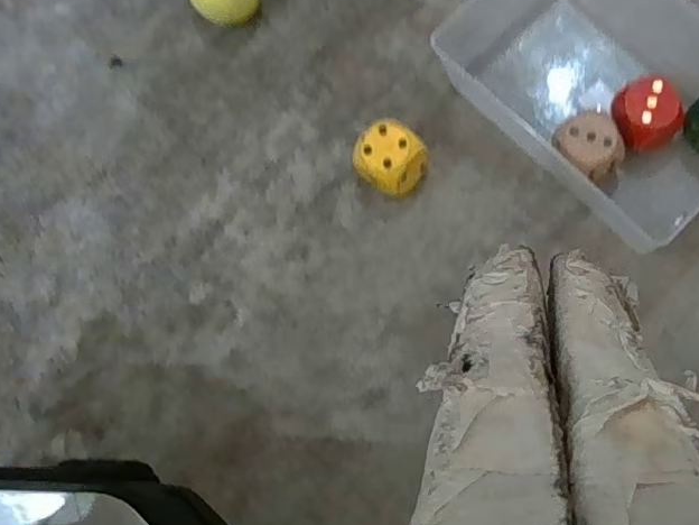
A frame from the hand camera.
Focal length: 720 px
From this vantage point, how far off is pixel [287, 147]? (in centimeters) Pixel [287, 147] appears at a camera distance of 71.2 centimeters.
What distance is pixel [495, 164] from the camera at? (in centimeters) From the lens, pixel [495, 164] is about 66.1 centimeters away.
Depth reading at pixel [583, 211]? (in centimeters) From where the picture was taken, pixel [583, 211] is about 63.2 centimeters away.
